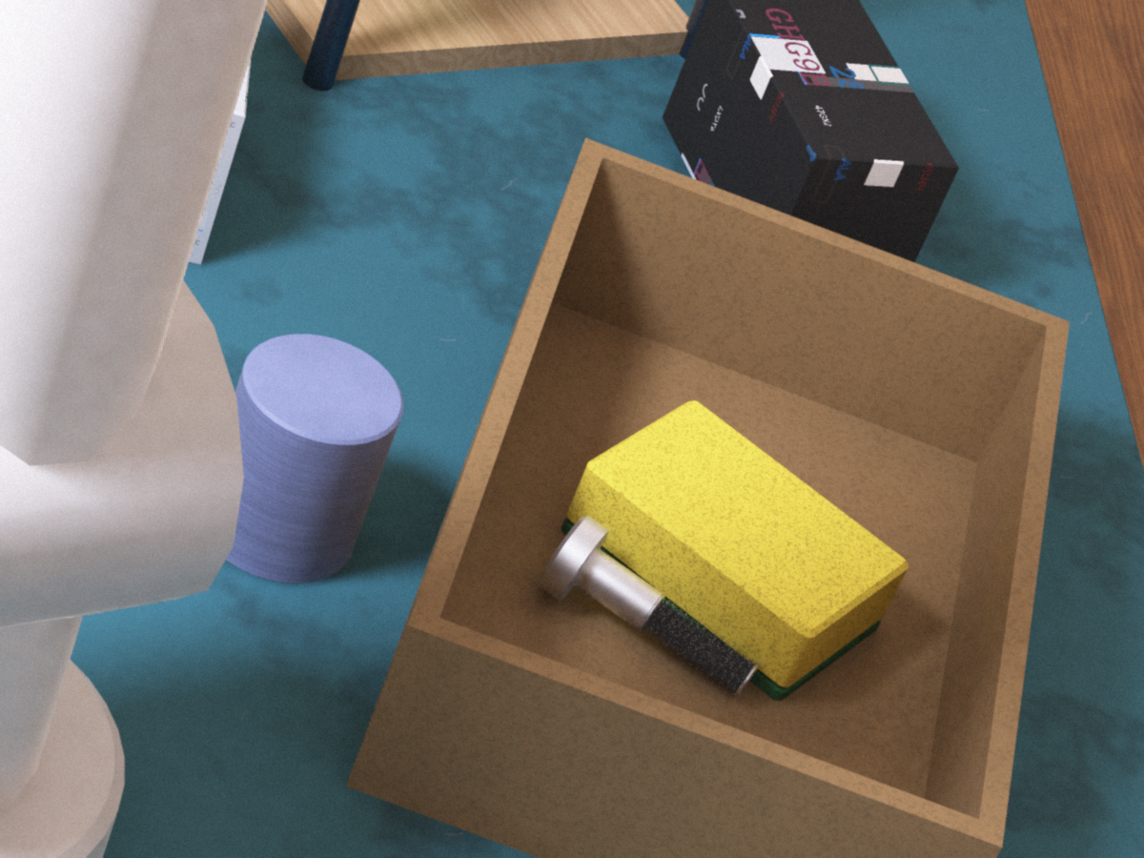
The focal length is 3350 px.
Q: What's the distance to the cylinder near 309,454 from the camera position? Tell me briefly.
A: Roughly 1.119 meters.
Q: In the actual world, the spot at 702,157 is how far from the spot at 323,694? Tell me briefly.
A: ~0.384 meters
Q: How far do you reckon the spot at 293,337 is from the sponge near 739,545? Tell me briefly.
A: Looks like 0.176 meters.
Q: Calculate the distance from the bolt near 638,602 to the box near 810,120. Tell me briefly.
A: Looks like 0.263 meters.
